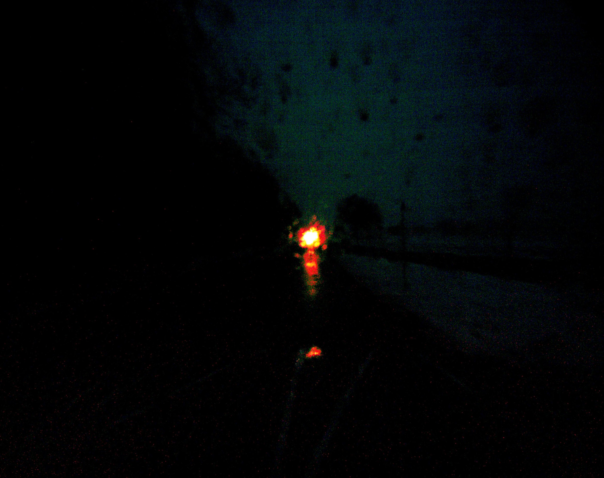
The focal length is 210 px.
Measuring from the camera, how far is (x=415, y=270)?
27.8 feet

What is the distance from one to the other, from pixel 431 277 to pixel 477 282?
4.06 feet

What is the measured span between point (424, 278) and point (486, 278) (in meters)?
2.72

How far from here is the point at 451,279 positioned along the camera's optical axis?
6568 millimetres

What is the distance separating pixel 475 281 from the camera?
21.2 ft

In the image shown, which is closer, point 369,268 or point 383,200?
point 369,268

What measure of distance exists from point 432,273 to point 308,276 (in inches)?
187

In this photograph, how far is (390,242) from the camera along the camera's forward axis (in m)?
27.7

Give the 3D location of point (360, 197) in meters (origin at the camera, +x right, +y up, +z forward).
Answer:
(12.36, 9.54, 46.09)

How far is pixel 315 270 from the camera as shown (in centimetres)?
1067

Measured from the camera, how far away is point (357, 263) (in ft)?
36.7

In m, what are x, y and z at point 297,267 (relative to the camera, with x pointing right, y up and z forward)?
(-0.33, -1.49, 12.24)

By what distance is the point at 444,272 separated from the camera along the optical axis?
7961 millimetres

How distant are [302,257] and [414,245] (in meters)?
13.6

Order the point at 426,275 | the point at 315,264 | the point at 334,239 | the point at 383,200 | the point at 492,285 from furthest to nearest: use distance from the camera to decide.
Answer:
the point at 334,239
the point at 383,200
the point at 315,264
the point at 426,275
the point at 492,285

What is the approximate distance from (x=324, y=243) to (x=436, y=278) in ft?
110

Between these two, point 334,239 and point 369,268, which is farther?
point 334,239

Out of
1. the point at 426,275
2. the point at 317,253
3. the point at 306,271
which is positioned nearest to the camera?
the point at 426,275

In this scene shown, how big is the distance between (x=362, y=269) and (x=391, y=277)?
2190 mm

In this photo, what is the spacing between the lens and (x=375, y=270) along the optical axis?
887cm

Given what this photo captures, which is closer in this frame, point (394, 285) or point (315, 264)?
point (394, 285)

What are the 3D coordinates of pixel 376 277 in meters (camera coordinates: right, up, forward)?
(2.57, -1.26, 7.43)

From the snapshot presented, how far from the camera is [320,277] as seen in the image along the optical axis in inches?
351
